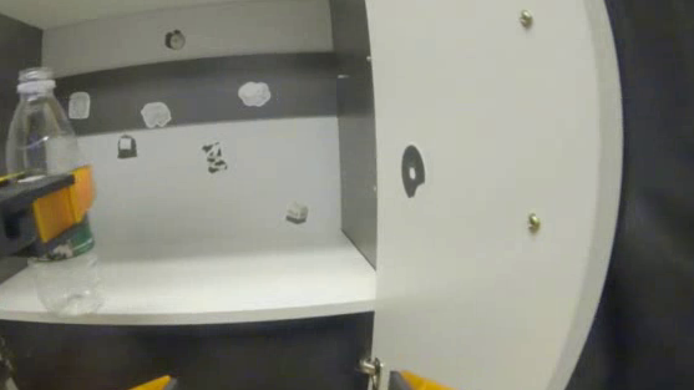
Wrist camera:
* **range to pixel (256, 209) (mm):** 626
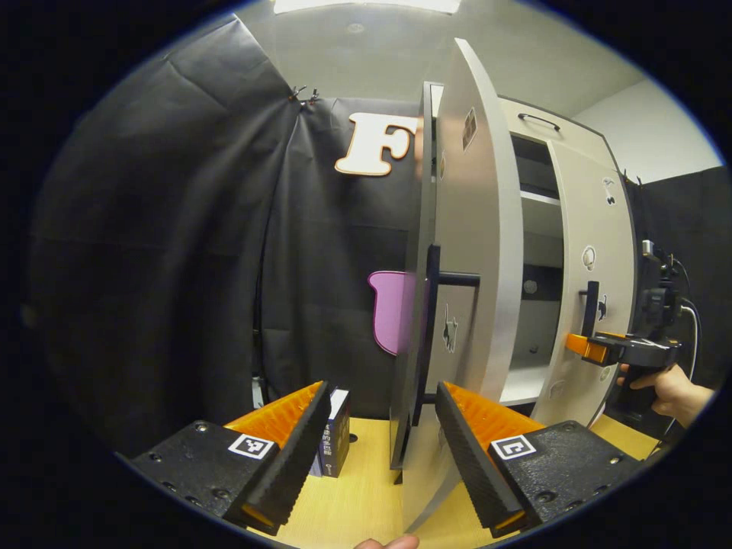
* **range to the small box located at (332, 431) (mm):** 366
